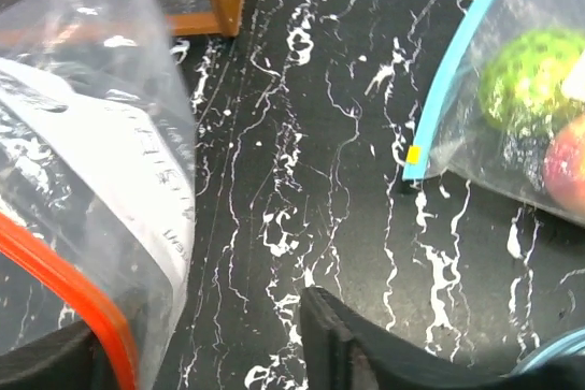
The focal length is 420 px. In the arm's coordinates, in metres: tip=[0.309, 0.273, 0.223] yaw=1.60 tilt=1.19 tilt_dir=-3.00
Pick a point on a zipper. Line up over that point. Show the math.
Zipper: pixel (106, 330)
Where the gripper would land: (301, 340)
Offset right in the picture ≈ -0.014 m
Offset up in the picture ≈ -0.017 m (measured parallel to the ground, though from here the point appears above the landing spot)
Picture right, in the arm's axes = (cos(yaw), sin(yaw)) = (cos(1.60), sin(1.60)) = (-0.029, 1.000)
Picture up, in the arm's axes = (-sin(yaw), cos(yaw)) = (-1.000, -0.029)
Move = offset right × picture right + offset up × picture up = -0.014 × (-0.029, 1.000) + (-0.017) × (-1.000, -0.029) = (0.017, -0.014) m
Target = tip + move = (0.309, 0.273) + (0.017, -0.014) = (0.326, 0.259) m
Length of the move = √(0.017² + (-0.014)²) = 0.022 m
Already lined up (within 0.02 m)? 0.022 ≥ 0.02, so no
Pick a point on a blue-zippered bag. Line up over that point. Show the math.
Blue-zippered bag: pixel (521, 83)
Where the gripper would land: (301, 340)
Offset right in the picture ≈ 0.167 m
Offset up in the picture ≈ 0.161 m
Picture right, in the arm's axes = (cos(yaw), sin(yaw)) = (cos(1.60), sin(1.60)) = (-0.029, 1.000)
Picture up, in the arm's axes = (-sin(yaw), cos(yaw)) = (-1.000, -0.029)
Move = offset right × picture right + offset up × picture up = 0.167 × (-0.029, 1.000) + 0.161 × (-1.000, -0.029) = (-0.166, 0.162) m
Target = tip + move = (0.309, 0.273) + (-0.166, 0.162) = (0.143, 0.435) m
Length of the move = √((-0.166)² + 0.162²) = 0.232 m
Already lined up (within 0.02 m)? 0.232 ≥ 0.02, so no
